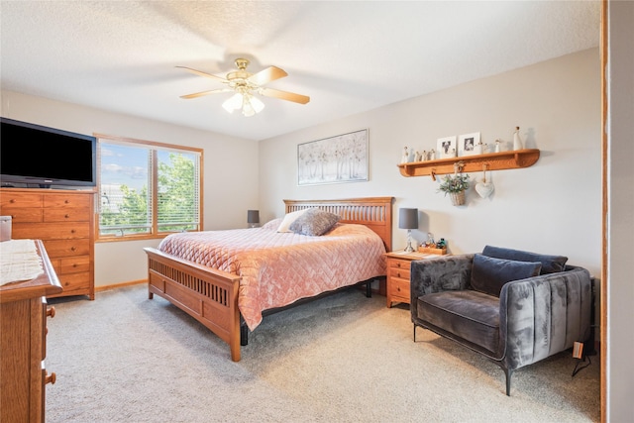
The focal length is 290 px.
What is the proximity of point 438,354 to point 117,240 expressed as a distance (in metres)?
4.39

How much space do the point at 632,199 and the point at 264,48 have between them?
2567 mm

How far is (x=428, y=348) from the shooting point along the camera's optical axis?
2467 mm

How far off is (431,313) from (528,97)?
2235 millimetres

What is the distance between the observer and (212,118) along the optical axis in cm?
445

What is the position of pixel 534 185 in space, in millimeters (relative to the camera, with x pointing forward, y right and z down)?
(2775, 2047, -243)

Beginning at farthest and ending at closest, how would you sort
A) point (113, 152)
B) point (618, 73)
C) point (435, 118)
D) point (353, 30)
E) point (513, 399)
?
1. point (113, 152)
2. point (435, 118)
3. point (353, 30)
4. point (513, 399)
5. point (618, 73)

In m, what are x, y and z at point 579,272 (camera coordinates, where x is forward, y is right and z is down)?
(2.13, 1.89, 0.44)

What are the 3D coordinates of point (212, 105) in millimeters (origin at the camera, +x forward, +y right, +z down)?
(3889, -1379, -1398)

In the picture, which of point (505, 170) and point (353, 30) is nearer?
point (353, 30)

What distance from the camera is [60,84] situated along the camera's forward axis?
3238 millimetres

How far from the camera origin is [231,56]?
2.63 metres

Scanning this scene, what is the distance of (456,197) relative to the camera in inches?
126

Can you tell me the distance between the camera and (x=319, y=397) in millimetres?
1835

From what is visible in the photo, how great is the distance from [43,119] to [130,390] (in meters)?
3.64

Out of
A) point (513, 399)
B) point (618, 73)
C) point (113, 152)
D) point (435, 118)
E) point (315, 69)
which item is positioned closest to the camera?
point (618, 73)

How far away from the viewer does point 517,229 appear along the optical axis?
2889 mm

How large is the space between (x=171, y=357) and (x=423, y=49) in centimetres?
326

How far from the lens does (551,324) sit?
1.96 m

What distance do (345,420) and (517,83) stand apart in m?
3.24

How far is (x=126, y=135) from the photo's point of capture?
4.32 m

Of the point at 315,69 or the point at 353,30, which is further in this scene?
the point at 315,69

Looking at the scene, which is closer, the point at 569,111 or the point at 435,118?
the point at 569,111
